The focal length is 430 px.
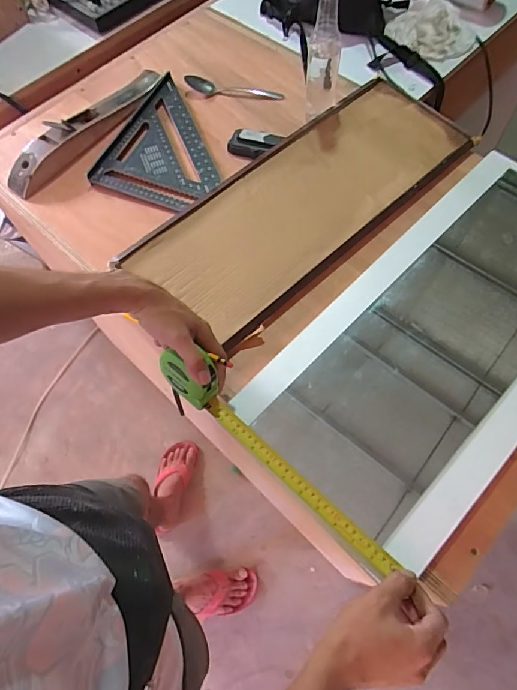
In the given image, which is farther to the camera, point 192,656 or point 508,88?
point 508,88

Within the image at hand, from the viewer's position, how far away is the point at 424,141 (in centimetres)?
74.6

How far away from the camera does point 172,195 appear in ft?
2.406

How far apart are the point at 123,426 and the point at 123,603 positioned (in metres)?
1.036

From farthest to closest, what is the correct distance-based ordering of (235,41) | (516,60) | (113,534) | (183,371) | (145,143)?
(516,60)
(235,41)
(145,143)
(183,371)
(113,534)

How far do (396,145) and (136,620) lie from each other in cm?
78.0

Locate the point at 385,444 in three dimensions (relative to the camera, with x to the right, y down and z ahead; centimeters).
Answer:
(78.3, 61.6, 263.7)

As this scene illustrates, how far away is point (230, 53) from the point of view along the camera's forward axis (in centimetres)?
91.2

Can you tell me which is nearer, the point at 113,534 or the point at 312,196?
the point at 113,534

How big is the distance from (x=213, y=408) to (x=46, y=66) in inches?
34.67

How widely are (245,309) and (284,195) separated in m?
0.213

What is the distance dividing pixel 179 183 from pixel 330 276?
0.316 metres

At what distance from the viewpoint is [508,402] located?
0.536 meters

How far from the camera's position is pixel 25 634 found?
253 millimetres

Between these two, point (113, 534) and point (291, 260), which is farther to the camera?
point (291, 260)

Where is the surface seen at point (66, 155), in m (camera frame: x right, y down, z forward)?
(-0.344, -0.339, 0.764)

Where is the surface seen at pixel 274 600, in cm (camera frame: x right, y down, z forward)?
(4.5, 69.1, 115.4)

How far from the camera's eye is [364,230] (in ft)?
2.208

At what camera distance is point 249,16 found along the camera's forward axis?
3.191 feet

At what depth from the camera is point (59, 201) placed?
0.748 metres

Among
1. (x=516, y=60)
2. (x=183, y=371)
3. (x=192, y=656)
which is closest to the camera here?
(x=183, y=371)

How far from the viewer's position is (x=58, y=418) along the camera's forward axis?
1.399m

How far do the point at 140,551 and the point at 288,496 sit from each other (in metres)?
0.908
